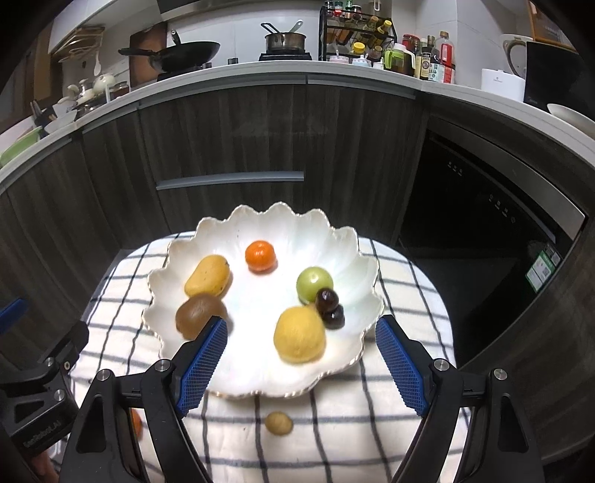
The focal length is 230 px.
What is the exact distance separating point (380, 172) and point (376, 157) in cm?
6.1

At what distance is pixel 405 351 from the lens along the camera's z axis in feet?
0.268

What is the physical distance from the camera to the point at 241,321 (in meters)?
0.280

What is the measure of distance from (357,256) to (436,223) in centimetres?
49.4

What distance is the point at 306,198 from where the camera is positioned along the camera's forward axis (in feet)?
2.739

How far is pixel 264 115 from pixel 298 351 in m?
0.687

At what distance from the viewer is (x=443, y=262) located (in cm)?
59.9

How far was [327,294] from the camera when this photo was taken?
0.835 feet

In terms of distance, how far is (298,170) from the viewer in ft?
2.505

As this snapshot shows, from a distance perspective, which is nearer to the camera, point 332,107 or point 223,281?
point 223,281

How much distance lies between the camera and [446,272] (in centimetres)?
58.4

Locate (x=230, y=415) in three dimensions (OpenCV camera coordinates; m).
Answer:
(-0.075, 0.172, 0.194)

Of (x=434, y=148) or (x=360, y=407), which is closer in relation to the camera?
(x=360, y=407)

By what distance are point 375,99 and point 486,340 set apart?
0.754 metres

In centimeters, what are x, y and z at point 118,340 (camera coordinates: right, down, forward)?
(-26.7, 12.4, 24.0)

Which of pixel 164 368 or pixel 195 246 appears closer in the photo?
pixel 164 368

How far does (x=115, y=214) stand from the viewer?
81.9 centimetres

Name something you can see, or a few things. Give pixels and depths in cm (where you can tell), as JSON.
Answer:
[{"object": "small tan fruit", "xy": [278, 422], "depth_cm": 17.8}, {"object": "pot", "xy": [285, 41]}, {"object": "green fruit", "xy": [313, 284], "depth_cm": 27.6}, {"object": "yellow lemon", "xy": [299, 333], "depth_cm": 21.3}, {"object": "black oven door", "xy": [483, 208], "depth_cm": 40.1}, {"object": "white scalloped plate", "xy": [335, 245], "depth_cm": 32.9}]
